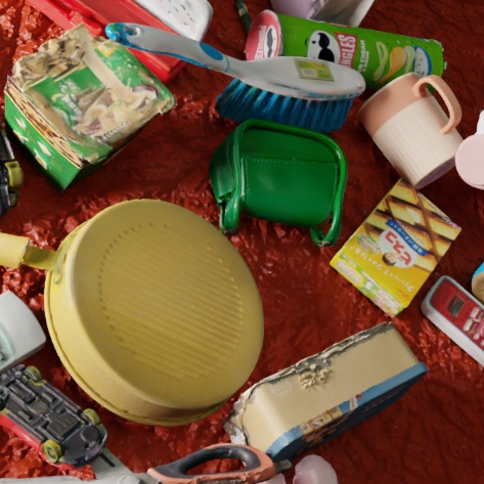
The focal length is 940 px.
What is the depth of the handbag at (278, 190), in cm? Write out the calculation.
Edge pixels: (209, 177), (347, 177)
Actual size parallel to the image plane ≈ 13.8 cm
Apparent size = 347 - 209 = 138 px
Depth = focal length · actual size / apparent size = 940 · 13.8 / 138 = 94.0 cm
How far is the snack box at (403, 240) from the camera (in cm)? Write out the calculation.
Edge pixels: (434, 204), (361, 292)
Actual size parallel to the image plane ≈ 12.0 cm
Apparent size = √((434 - 361)² + (292 - 204)²) = 114 px
Depth = focal length · actual size / apparent size = 940 · 12.0 / 114 = 98.9 cm
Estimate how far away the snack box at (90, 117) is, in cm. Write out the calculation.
Edge pixels: (21, 143), (132, 53)
Actual size parallel to the image plane ≈ 13.0 cm
Apparent size = √((132 - 21)² + (143 - 53)²) = 143 px
Depth = focal length · actual size / apparent size = 940 · 13.0 / 143 = 85.5 cm
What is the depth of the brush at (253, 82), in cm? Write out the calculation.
Edge pixels: (108, 38), (364, 88)
Actual size parallel to the image plane ≈ 25.7 cm
Apparent size = √((364 - 108)² + (88 - 38)²) = 261 px
Depth = focal length · actual size / apparent size = 940 · 25.7 / 261 = 92.6 cm
